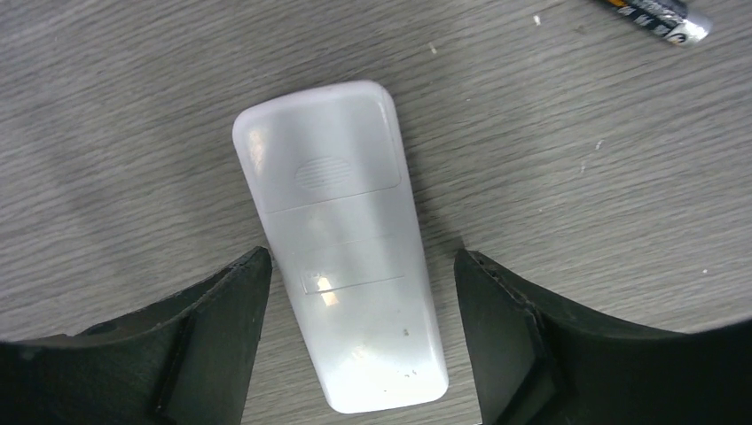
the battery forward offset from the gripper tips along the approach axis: 4.1 cm.
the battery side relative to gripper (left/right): Right.
